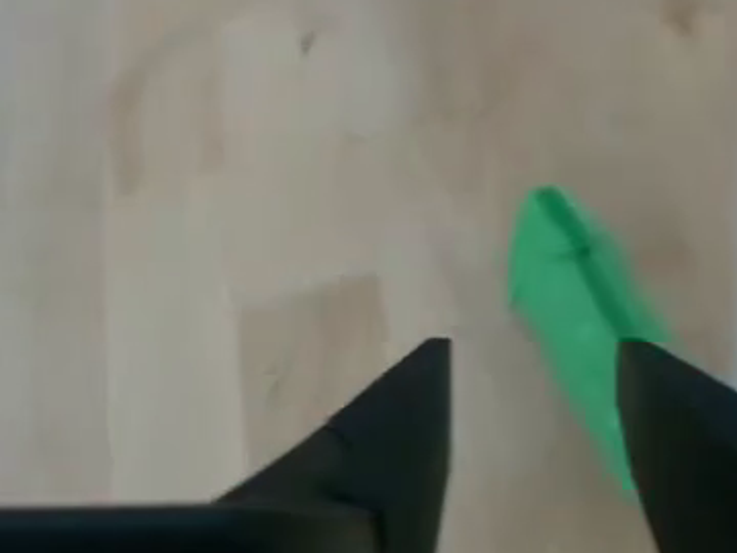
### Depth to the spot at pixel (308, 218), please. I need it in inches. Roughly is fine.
9 inches, roughly.

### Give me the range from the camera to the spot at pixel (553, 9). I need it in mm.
I'd say 215 millimeters.

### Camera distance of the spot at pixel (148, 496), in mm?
Around 213 millimeters.

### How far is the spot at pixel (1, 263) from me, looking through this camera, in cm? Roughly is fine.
26 centimeters or so.

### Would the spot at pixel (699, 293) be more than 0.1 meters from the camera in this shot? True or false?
true

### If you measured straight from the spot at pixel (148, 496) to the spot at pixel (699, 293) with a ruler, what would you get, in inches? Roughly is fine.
Somewhere around 7 inches.

